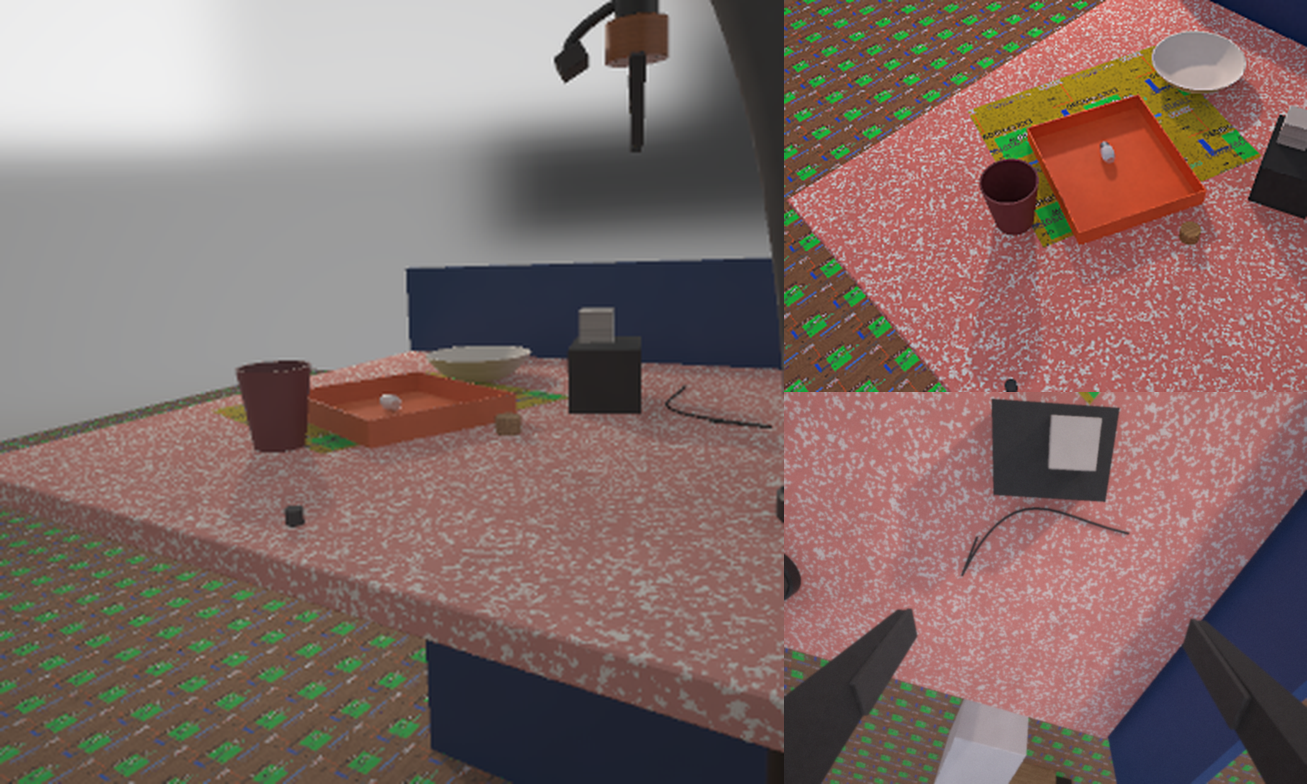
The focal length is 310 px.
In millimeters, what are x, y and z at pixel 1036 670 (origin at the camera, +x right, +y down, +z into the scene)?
(-15, 147, 554)

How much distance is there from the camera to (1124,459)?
0.39m

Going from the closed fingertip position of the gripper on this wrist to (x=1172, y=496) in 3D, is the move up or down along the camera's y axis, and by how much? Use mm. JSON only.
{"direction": "up", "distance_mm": 134}

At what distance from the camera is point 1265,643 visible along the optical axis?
0.40 m

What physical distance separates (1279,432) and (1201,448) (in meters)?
0.09

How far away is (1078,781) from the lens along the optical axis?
2.32 m

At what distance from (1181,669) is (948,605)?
39.7cm

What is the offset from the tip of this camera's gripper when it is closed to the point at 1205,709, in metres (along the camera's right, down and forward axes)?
(0.228, 0.160, 0.332)

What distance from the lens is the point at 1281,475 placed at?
15.55 inches

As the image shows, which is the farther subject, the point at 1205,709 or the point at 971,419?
the point at 1205,709

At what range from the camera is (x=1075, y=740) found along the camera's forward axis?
82.37 inches

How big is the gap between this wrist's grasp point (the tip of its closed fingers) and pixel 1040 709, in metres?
0.53

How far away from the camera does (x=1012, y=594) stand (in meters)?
0.48

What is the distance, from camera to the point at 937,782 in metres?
1.72

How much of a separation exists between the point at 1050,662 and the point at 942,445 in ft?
1.22

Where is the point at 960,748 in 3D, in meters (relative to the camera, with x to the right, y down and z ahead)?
(-0.432, 0.813, 1.580)

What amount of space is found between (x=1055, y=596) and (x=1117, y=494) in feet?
0.57

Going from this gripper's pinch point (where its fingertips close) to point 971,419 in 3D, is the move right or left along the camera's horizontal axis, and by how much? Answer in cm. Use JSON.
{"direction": "left", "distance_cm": 8.8}

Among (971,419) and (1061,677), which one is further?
(1061,677)

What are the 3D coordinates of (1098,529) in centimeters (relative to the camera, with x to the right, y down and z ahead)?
(7.2, -8.0, 42.9)

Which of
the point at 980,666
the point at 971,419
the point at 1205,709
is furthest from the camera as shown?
the point at 980,666

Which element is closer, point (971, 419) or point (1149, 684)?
point (971, 419)

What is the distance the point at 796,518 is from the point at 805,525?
13mm

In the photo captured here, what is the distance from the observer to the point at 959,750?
158.7 centimetres

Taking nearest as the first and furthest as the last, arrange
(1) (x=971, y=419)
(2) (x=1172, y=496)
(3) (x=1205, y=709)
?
(1) (x=971, y=419) < (2) (x=1172, y=496) < (3) (x=1205, y=709)

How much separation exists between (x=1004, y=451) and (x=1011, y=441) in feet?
0.04

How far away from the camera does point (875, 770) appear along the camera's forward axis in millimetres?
2260
